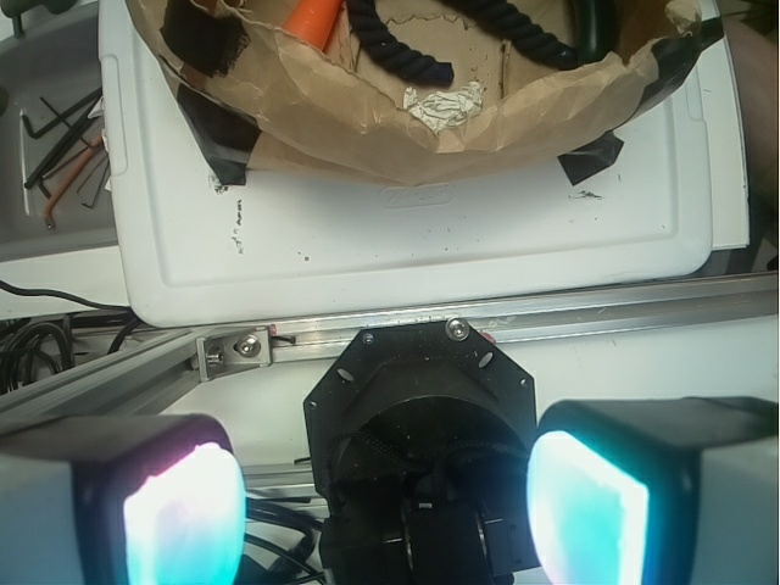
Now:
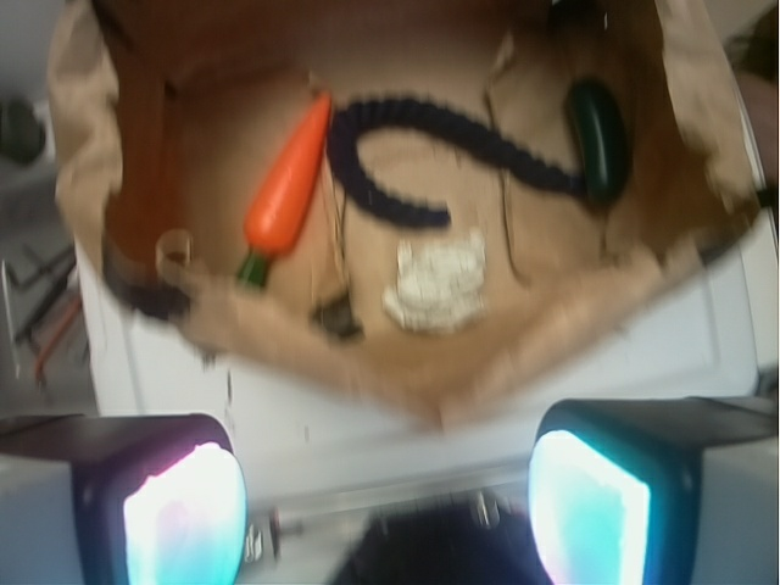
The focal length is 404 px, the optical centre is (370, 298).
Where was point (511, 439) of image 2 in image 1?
[487, 279]
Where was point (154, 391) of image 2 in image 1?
[169, 211]
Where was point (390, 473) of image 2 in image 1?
[379, 299]
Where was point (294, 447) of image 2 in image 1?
[295, 271]
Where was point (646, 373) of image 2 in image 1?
[611, 234]
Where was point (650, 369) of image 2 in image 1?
[615, 231]
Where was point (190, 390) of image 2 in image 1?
[203, 215]
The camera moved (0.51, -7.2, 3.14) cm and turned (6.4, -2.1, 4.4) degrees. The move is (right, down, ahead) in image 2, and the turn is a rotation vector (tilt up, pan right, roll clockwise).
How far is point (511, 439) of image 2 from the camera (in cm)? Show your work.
In image 1: (487, 279)
Lens distortion: small
Corrected for the turn = (487, 279) rotated by (-6.4, 2.1, -4.4) degrees = (503, 315)
Disparity in y = 315 - 439 = -124 px
Pixels from centre = 315 - 298 = 17 px
Depth = (focal length * move down - pixels from centre * move ahead) / disparity = (404 * (-7.2) - 17 * 3.14) / (-124) = (-2908.8 - 53.38) / (-124) = -2962.18 / (-124) = 23.9 cm
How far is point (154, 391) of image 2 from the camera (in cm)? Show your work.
In image 1: (169, 211)
Lens distortion: small
Corrected for the turn = (169, 211) rotated by (-6.4, 2.1, -4.4) degrees = (186, 273)
Disparity in y = 273 - 391 = -118 px
Pixels from centre = 273 - 298 = -25 px
Depth = (focal length * move down - pixels from centre * move ahead) / disparity = (404 * (-7.2) - (-25) * 3.14) / (-118) = (-2908.8 - (-78.5)) / (-118) = -2830.3 / (-118) = 24.0 cm
